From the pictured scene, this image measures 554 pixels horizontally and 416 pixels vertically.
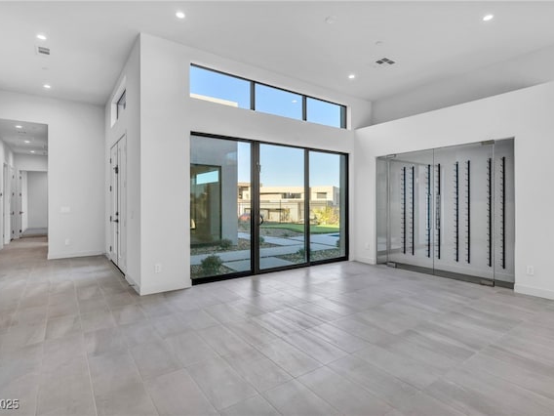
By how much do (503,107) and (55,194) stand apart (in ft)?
28.7

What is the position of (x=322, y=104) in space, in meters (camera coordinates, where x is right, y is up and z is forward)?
(0.95, 2.16, 6.60)

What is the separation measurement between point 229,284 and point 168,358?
2.33m

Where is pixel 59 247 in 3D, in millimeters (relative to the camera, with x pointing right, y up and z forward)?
(-4923, -892, 7090)

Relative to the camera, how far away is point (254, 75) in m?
5.47

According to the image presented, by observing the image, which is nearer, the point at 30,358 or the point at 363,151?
the point at 30,358

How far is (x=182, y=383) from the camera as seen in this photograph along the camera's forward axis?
87.8 inches

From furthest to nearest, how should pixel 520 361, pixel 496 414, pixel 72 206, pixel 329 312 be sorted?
pixel 72 206 > pixel 329 312 > pixel 520 361 > pixel 496 414

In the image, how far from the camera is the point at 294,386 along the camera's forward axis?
2198 millimetres

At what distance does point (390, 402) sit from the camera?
2.01 m

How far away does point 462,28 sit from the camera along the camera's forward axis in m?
4.27

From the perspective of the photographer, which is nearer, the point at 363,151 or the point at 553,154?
the point at 553,154

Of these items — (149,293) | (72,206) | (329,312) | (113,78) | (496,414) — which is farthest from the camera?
(72,206)

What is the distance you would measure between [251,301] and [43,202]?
49.3 ft

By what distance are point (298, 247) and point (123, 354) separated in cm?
394

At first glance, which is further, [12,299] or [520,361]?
[12,299]

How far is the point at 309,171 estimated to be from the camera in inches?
247

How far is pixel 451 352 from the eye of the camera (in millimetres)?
2692

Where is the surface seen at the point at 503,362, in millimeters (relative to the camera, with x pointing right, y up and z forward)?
(1807, -1232, 2513)

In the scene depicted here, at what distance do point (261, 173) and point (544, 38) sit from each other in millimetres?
4616

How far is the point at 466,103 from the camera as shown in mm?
5244

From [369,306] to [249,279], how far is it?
2074 mm

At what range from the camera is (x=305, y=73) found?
575cm
